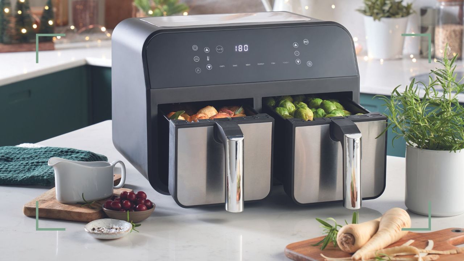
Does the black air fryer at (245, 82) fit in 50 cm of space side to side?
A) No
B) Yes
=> B
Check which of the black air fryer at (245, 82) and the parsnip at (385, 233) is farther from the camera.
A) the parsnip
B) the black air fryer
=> B
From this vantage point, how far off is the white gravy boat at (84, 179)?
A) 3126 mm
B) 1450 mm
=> B
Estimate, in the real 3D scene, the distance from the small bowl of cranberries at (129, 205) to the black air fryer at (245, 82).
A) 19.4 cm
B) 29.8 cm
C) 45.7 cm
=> B
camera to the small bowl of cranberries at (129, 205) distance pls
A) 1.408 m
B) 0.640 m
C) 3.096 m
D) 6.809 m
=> A
